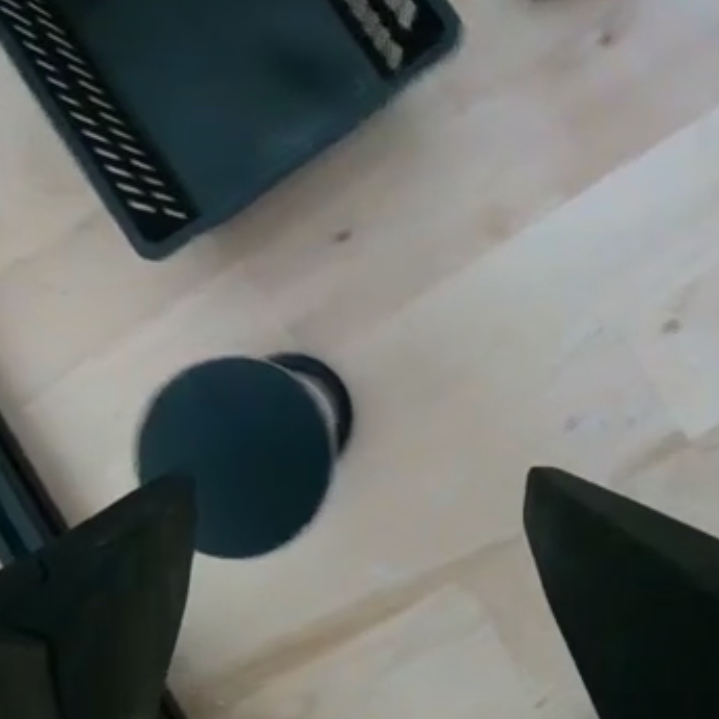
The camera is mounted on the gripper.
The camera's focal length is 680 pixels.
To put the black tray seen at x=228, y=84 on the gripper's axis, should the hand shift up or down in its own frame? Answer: up
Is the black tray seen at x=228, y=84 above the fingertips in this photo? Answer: yes
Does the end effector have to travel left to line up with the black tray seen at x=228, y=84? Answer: yes
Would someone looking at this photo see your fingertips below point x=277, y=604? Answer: no
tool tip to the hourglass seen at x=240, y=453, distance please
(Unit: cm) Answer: 4.4
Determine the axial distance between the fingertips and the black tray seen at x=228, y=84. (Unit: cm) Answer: 17.0
